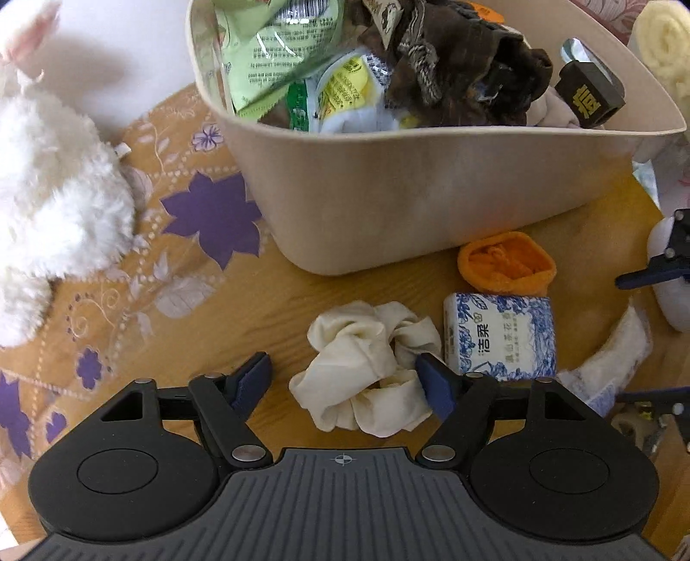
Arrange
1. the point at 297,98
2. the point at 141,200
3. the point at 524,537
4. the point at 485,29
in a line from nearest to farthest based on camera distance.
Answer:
the point at 524,537 → the point at 485,29 → the point at 297,98 → the point at 141,200

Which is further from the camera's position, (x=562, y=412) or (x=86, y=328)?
(x=86, y=328)

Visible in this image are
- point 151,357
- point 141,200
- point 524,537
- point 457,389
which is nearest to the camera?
point 524,537

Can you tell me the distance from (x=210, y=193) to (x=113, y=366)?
12.9 cm

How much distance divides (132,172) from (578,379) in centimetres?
34.5

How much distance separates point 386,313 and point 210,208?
0.13 meters

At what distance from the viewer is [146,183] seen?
0.20m

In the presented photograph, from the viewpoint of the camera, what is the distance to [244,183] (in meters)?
0.20

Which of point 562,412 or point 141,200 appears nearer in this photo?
point 562,412

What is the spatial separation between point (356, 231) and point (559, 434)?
0.307ft

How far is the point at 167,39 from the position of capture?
180 millimetres

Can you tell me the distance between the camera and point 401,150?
7.0cm

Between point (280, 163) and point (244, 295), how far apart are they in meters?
0.12

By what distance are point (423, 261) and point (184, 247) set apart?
0.15 meters

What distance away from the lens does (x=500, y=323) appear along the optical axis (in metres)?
0.15

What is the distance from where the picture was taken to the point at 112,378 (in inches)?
6.16

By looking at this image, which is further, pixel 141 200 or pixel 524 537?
pixel 141 200

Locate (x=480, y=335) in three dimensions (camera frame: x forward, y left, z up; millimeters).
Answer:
(150, -68, -24)

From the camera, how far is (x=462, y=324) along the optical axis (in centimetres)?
15.3

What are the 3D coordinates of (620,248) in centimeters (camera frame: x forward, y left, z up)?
(20.1, -23.9, 3.3)

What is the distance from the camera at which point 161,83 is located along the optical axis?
0.21 meters

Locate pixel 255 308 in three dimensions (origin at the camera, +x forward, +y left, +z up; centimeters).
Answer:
(17.5, 5.0, -1.2)

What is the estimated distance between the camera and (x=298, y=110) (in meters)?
0.13
